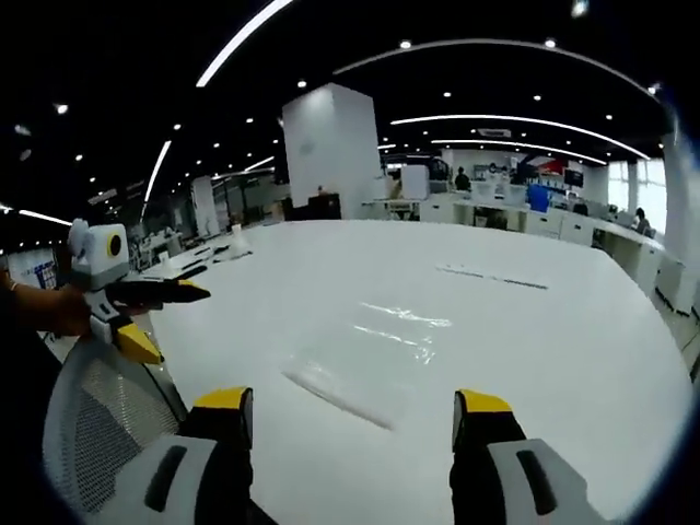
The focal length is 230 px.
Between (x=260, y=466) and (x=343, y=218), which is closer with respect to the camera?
(x=260, y=466)

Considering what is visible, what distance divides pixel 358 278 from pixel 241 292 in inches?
12.11

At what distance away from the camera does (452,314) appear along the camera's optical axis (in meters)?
0.377

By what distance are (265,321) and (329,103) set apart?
2965 millimetres

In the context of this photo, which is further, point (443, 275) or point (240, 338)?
point (443, 275)

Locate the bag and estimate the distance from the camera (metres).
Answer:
(377, 356), 0.308 metres

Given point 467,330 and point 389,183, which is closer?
point 467,330

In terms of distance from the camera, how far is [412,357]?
29.7cm

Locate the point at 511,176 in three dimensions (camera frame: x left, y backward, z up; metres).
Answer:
(-4.216, -4.526, 2.735)

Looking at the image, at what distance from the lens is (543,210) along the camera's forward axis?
5.546 feet

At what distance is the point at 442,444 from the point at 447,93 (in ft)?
14.371

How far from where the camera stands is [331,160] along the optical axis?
2590mm

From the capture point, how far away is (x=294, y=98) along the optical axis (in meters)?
2.479

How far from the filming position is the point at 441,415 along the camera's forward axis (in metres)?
0.204

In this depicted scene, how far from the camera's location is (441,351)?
11.71 inches

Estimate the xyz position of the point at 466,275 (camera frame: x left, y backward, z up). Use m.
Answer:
(-0.287, -0.522, 0.014)

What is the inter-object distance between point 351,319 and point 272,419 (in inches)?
8.75

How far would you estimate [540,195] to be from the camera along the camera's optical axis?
1662mm
